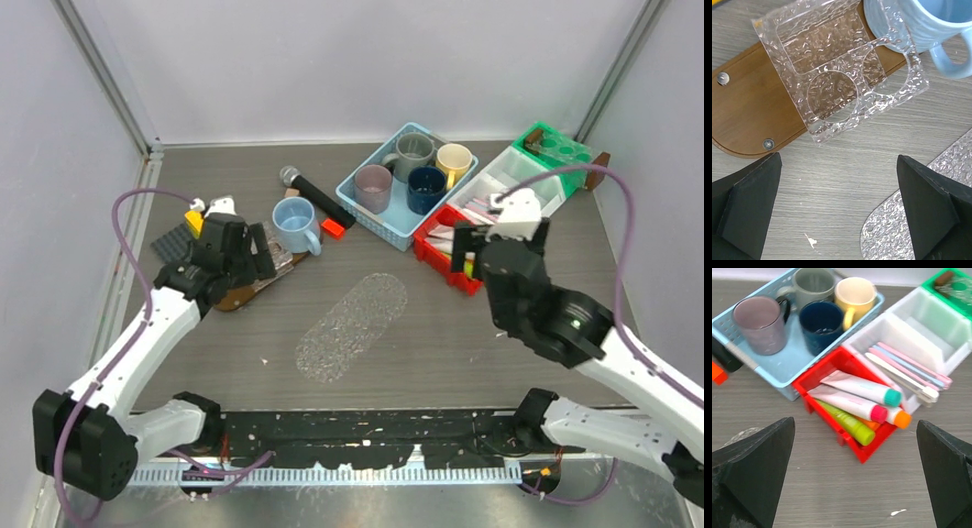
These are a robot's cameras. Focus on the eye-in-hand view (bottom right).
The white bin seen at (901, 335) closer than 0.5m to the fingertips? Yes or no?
Yes.

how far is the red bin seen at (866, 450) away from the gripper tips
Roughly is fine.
Estimated at 0.25m.

